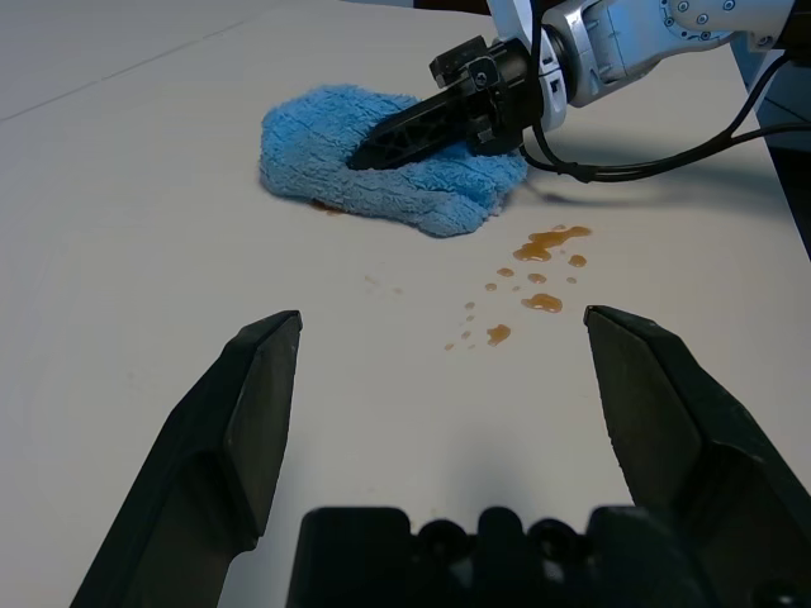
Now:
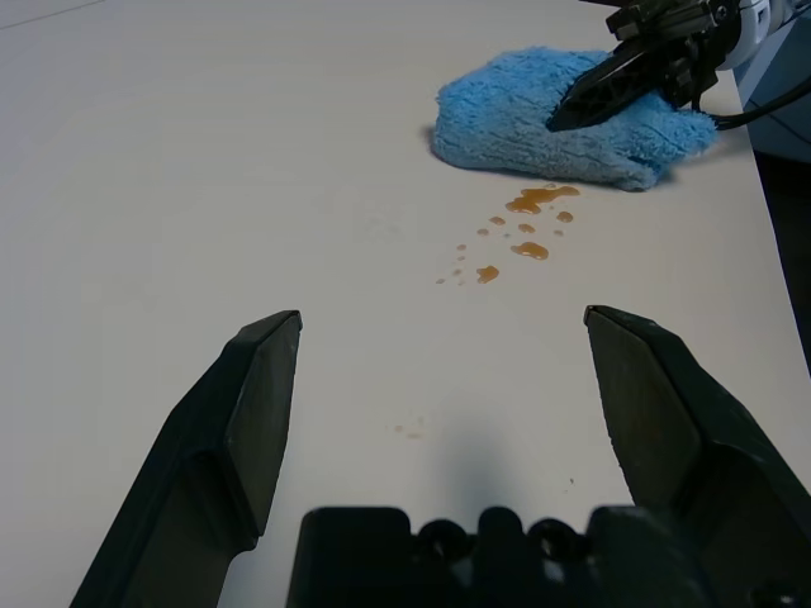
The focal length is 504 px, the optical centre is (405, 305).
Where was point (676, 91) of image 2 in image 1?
moved
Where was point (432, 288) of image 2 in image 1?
[441, 353]
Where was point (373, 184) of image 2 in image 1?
[376, 244]
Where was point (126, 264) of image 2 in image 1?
[131, 354]
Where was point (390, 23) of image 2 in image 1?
[389, 72]
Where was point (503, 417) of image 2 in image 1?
[523, 497]
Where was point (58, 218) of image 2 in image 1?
[67, 310]
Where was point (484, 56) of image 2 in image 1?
hidden
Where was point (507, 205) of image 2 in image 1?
[515, 254]
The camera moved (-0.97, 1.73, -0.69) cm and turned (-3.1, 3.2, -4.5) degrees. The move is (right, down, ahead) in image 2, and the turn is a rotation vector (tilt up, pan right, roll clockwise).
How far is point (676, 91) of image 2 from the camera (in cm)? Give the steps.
In image 1: it moved, so can't triangulate
Estimated depth ≈ 29.5 cm
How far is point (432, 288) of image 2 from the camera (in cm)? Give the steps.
In image 1: (441, 353)
Lens distortion: small
Without the rotation = (441, 353) rotated by (3.1, -3.2, 4.5) degrees = (410, 327)
Parallax in y = 327 - 288 = 39 px
Pixels from centre = 327 - 305 = 22 px
Depth = (focal length × move down - pixels from centre × move ahead) / parallax = (504 × 1.73 - 22 × (-0.69)) / 39 = (871.92 - (-15.18)) / 39 = 887.1 / 39 = 22.7 cm
